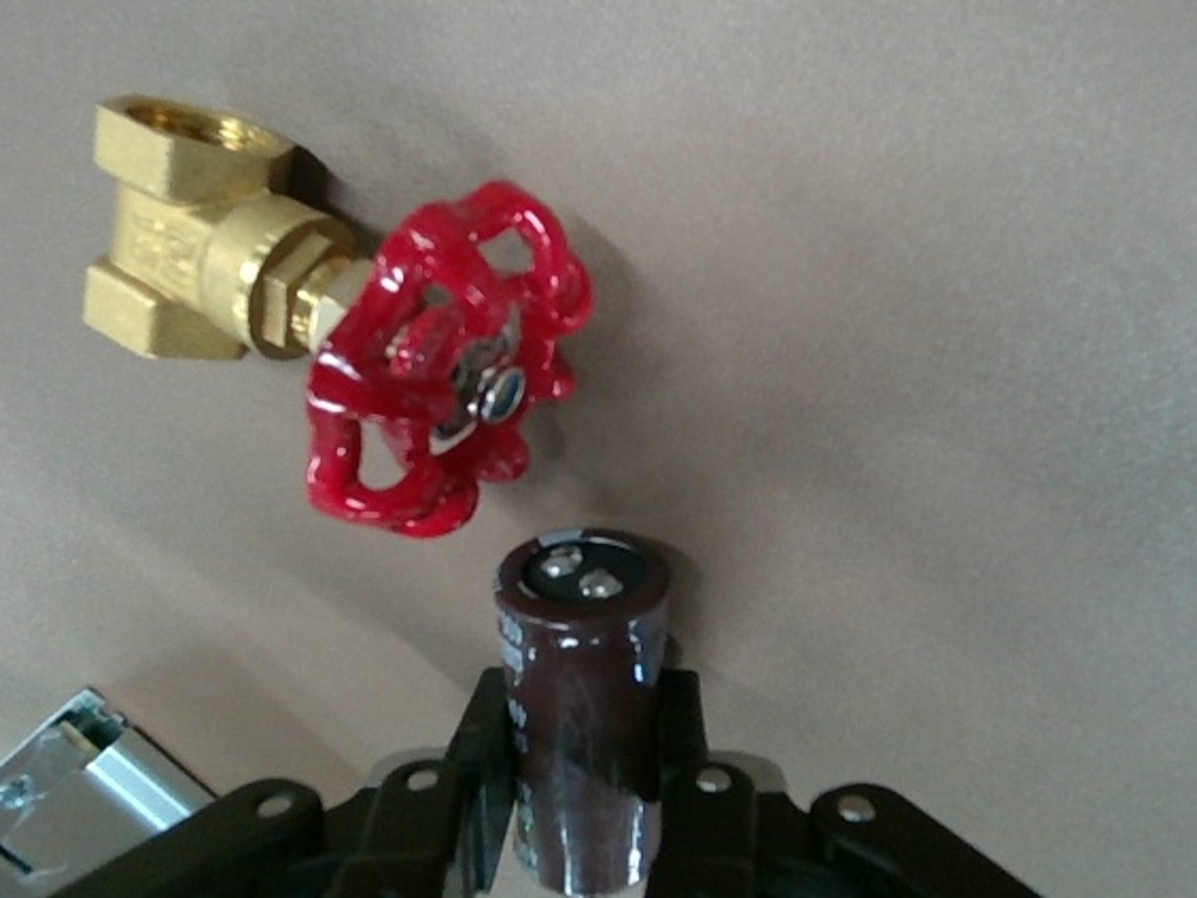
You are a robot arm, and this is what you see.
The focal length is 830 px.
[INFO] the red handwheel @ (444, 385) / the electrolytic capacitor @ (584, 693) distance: 0.06 meters
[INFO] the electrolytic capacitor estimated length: 0.06 meters
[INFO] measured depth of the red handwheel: 0.10 meters
